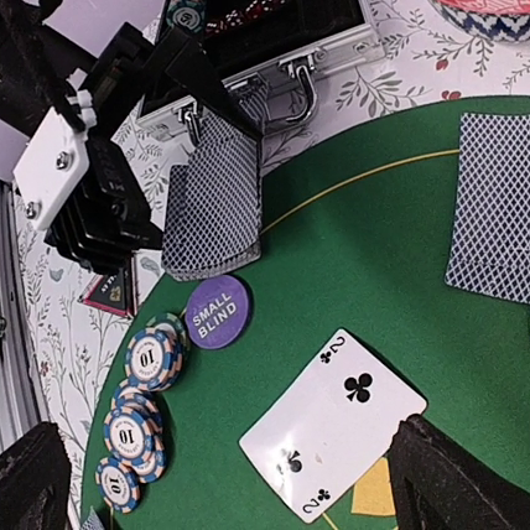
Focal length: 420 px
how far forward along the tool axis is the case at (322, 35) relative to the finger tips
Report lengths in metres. 0.222 metres
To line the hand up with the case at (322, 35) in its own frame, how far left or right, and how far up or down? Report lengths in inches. 2.5 inches to the right and 3.8 inches up
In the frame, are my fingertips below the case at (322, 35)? yes
